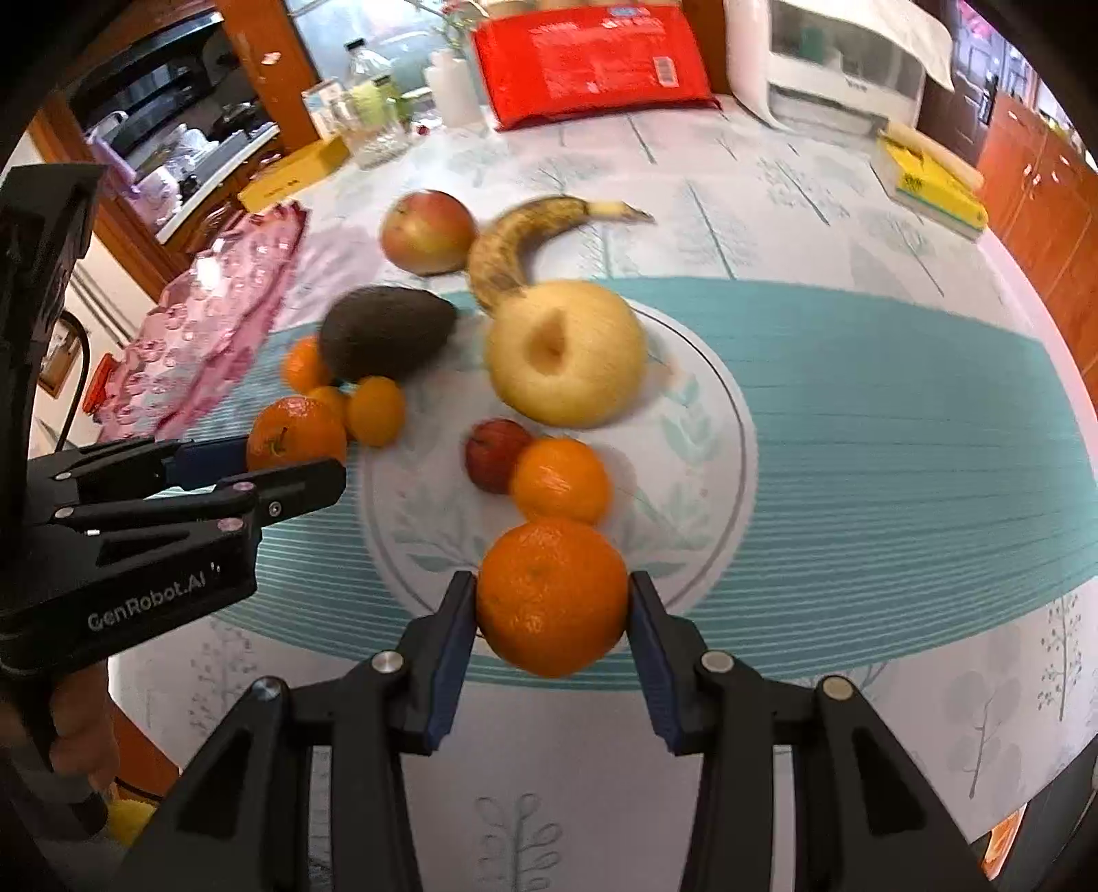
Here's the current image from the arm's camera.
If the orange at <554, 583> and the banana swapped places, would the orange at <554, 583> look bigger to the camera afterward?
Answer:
no
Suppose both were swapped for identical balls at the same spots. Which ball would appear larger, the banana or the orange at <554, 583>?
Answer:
the orange
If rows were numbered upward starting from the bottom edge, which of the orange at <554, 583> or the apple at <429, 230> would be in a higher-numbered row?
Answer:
the apple
